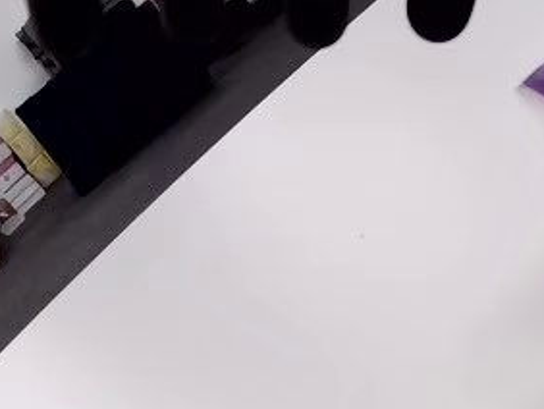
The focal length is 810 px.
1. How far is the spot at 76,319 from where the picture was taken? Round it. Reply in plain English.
It's roughly 49 cm from the lens.
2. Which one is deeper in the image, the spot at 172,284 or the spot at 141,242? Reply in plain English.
The spot at 141,242 is more distant.
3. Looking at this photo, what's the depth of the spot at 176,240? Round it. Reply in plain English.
It's roughly 48 cm from the lens.
